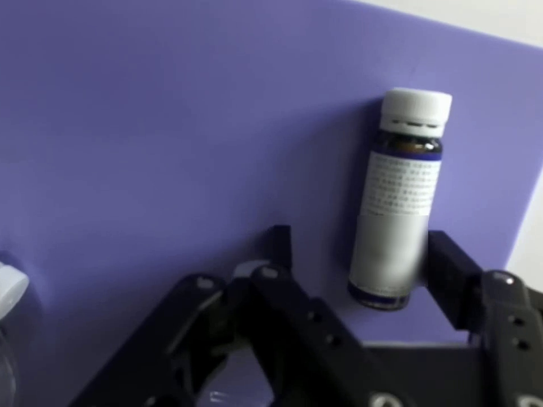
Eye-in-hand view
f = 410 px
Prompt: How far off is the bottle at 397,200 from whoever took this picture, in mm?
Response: About 134mm

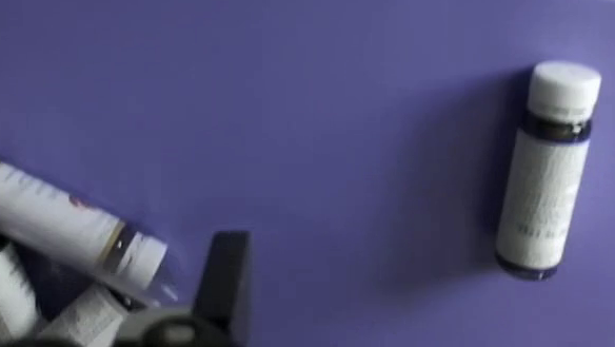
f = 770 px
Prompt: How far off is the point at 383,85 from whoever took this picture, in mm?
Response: About 276mm

